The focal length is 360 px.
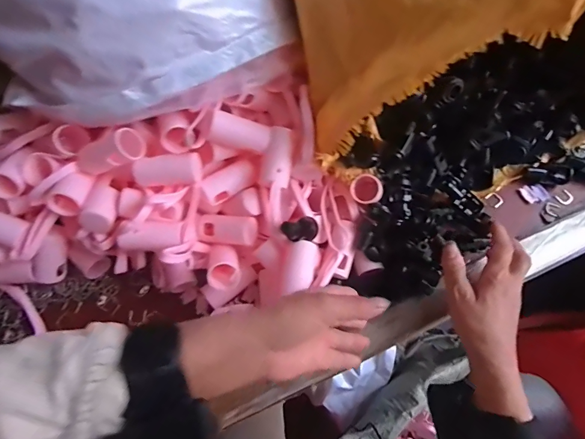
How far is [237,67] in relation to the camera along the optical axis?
34.1cm

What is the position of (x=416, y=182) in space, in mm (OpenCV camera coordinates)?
(144, -43, 413)

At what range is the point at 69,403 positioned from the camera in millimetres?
204

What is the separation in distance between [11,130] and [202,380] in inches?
14.57

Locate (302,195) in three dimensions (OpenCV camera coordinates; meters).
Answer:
(0.011, -0.026, 0.387)

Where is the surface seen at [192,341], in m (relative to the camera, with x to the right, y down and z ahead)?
(-0.067, 0.081, 0.236)

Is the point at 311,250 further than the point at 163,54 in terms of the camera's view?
Yes

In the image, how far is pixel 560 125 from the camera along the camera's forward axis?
45.0 cm

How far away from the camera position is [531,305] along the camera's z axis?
95.3cm

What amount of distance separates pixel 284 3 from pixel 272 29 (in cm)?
3.2

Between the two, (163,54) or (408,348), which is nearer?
(163,54)

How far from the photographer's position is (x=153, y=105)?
0.338 meters

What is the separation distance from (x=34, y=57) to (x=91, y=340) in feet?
0.864

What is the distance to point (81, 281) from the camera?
431 mm

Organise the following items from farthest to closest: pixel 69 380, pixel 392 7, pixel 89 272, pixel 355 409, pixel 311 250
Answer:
pixel 355 409 → pixel 89 272 → pixel 311 250 → pixel 392 7 → pixel 69 380

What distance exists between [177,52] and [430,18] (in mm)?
212

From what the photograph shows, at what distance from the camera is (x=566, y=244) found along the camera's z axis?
16.86 inches

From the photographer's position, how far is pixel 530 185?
0.467 m

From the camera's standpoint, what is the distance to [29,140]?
38.7 cm

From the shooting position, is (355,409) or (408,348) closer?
(355,409)

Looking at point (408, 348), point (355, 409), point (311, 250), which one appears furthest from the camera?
point (408, 348)

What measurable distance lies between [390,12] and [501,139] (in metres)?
0.246

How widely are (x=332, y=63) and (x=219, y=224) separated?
20.1cm
